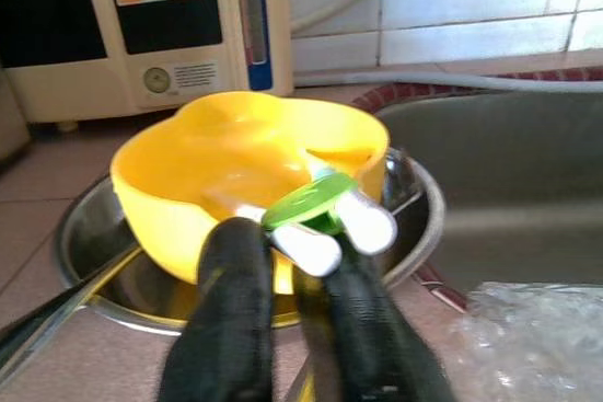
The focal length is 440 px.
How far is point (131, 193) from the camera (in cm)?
15.5
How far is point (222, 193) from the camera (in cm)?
21.7
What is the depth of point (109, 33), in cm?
31.4
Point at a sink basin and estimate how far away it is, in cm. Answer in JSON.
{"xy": [513, 160], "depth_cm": 42.3}
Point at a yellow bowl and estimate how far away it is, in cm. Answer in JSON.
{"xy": [239, 144], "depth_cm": 23.2}
